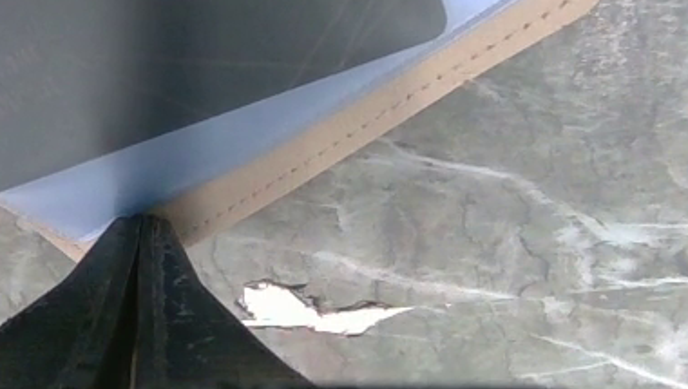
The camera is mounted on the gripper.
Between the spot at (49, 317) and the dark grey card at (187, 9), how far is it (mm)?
roughly 50 mm

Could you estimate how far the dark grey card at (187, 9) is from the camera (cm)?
Roughly 11.3 cm.

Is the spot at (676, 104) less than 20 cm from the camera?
yep

